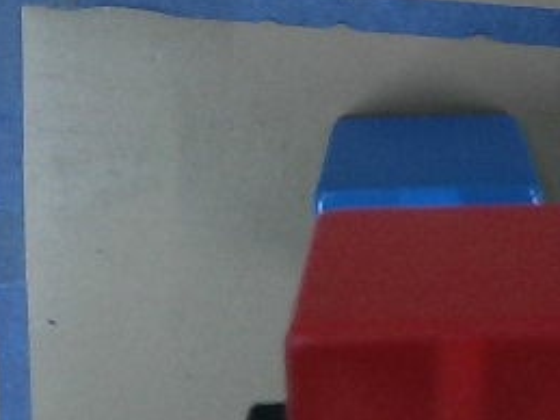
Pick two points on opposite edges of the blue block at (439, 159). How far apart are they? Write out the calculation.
True size ~ 4.8 cm
Endpoints: (322, 167), (529, 154)
Apparent size = sqrt((529 - 322)**2 + (167 - 154)**2) = 207 px
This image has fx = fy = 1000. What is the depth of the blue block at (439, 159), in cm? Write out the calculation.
Depth = focal length * true size / apparent size = 1000 * 4.8 / 207 = 23.2 cm
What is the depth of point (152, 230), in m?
0.27
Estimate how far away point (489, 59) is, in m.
0.26
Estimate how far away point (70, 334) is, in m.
0.28
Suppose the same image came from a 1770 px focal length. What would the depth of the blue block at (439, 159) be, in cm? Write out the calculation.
Depth = focal length * true size / apparent size = 1770 * 4.8 / 207 = 41.0 cm
